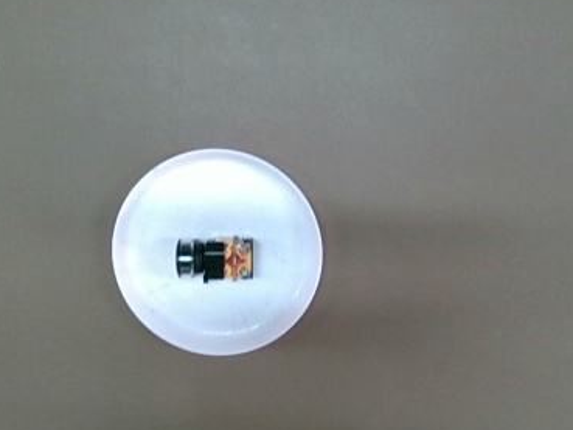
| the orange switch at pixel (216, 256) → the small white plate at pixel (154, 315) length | 3 inches. |
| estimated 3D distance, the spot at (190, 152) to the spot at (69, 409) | 11 inches. |
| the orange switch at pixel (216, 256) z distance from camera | 20 inches. |
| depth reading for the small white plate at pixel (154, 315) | 21 inches. |
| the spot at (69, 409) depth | 22 inches. |
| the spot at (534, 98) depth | 21 inches. |
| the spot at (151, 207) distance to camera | 21 inches. |
